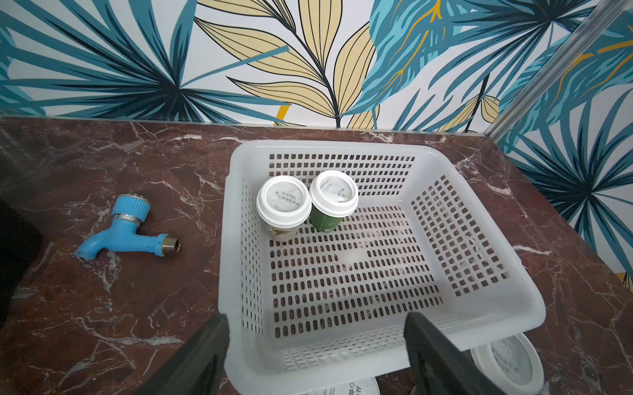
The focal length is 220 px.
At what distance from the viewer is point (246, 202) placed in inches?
11.15

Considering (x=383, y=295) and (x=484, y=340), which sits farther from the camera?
(x=383, y=295)

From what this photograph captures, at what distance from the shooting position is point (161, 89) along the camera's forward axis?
42.1cm

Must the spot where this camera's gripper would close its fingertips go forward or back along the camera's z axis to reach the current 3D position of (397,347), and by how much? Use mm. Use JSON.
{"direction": "forward", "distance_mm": 104}

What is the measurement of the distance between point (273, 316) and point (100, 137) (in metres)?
0.414

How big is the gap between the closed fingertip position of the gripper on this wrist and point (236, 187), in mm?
197

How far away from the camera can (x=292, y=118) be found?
0.533 metres

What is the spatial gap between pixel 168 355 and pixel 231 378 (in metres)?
0.134

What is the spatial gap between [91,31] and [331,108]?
43.2 centimetres

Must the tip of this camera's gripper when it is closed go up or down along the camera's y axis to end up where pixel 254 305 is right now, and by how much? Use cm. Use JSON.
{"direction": "down", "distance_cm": 5.9}

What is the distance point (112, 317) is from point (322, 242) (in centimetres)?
26.8

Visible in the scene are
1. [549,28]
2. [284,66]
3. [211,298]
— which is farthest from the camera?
[549,28]

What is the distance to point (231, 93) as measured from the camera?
1.495 feet

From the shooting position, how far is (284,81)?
18.22 inches

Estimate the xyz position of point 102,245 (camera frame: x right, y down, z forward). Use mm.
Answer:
(-263, 56, 273)

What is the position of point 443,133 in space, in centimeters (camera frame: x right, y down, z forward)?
(37.4, -17.3, 64.8)

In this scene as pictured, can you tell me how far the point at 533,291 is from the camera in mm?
259

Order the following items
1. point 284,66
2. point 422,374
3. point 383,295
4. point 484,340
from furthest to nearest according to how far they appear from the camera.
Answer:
1. point 284,66
2. point 383,295
3. point 484,340
4. point 422,374

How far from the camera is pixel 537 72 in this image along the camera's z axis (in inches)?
23.45

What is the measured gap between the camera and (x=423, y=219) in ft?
1.295

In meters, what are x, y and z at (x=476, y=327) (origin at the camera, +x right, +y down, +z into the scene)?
(0.162, 0.124, 0.223)

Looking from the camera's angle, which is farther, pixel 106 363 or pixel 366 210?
pixel 366 210

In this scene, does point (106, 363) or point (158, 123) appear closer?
point (106, 363)

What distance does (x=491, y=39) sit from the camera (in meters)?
0.499

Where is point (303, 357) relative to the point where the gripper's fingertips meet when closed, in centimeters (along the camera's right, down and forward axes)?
(-1.2, 9.4, 11.7)

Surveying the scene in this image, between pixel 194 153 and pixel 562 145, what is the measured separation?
881 mm

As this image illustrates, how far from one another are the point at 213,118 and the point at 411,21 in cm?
44.6
